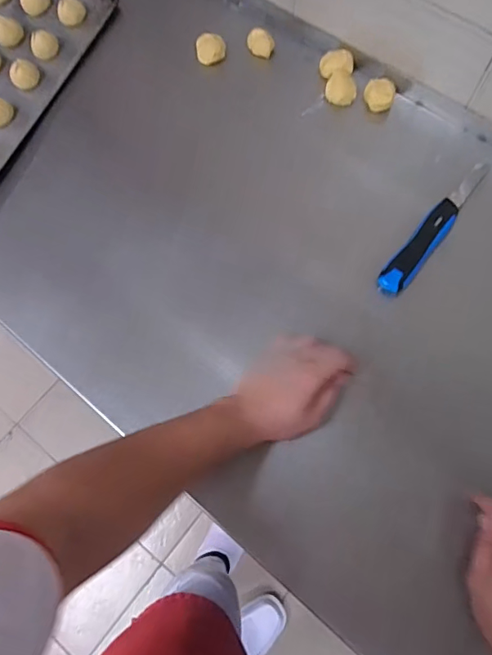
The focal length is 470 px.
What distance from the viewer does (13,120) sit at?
69.5cm

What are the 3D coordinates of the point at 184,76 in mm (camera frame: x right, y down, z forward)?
(-95, -388, 726)

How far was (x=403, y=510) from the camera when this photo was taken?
50.0cm

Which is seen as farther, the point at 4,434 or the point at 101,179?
the point at 4,434

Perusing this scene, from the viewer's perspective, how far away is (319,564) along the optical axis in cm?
48.7

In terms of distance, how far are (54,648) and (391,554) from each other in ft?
3.697

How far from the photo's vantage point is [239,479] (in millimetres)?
516

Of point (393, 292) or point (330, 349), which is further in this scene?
point (393, 292)

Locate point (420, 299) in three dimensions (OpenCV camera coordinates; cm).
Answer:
(21.8, -3.5, 58.8)

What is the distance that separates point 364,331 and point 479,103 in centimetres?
35.5

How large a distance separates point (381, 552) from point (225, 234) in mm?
426

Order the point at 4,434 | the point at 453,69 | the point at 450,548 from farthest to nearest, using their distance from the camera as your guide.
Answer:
the point at 4,434
the point at 453,69
the point at 450,548

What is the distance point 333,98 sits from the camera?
27.12 inches

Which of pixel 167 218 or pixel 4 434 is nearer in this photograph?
pixel 167 218

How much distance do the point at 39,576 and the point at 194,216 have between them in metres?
0.489

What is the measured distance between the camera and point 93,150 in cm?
66.2

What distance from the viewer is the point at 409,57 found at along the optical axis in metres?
0.677

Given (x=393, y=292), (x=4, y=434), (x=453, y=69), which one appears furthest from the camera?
(x=4, y=434)

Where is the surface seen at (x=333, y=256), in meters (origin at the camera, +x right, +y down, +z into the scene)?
(0.117, -0.094, 0.627)

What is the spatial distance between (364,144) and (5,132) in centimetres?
52.3

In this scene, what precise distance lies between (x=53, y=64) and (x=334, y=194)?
49.1 centimetres

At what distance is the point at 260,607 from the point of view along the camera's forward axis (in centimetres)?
117.9

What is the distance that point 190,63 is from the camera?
0.734 metres
